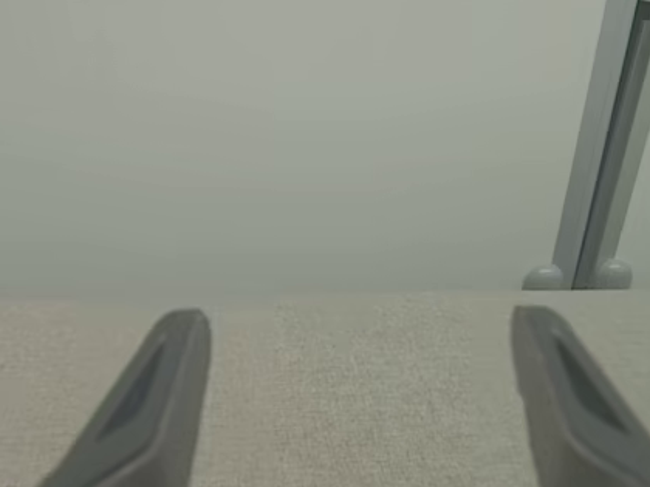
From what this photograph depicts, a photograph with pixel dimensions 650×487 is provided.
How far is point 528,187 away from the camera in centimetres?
71.5

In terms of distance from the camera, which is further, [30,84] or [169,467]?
[30,84]

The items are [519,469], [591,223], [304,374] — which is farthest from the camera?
[591,223]

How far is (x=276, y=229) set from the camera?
70.7 centimetres

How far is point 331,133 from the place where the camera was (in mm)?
671

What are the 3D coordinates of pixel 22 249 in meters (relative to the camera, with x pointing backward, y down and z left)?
(-0.689, 0.006, 0.266)

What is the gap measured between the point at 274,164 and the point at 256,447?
41.8 cm

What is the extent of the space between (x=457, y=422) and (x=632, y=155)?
507 mm

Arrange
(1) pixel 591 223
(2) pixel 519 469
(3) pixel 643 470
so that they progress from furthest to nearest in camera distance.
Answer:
(1) pixel 591 223
(2) pixel 519 469
(3) pixel 643 470

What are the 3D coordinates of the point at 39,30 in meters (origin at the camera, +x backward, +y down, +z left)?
(-0.611, -0.167, 0.221)

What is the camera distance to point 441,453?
0.941 feet

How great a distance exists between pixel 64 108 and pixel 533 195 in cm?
42.4

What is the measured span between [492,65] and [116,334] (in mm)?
427

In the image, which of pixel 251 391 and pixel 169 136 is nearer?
pixel 251 391

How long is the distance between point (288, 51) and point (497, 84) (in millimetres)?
185

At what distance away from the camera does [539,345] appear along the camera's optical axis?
0.09 meters

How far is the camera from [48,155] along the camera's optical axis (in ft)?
2.15

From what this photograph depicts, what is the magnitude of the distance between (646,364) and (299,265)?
0.42 meters

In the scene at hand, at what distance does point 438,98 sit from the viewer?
667 millimetres

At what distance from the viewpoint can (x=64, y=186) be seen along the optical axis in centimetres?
66.8

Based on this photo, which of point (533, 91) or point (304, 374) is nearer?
point (304, 374)

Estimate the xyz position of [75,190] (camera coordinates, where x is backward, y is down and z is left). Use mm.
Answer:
(-671, -45, 214)

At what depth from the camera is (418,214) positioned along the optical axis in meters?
0.71
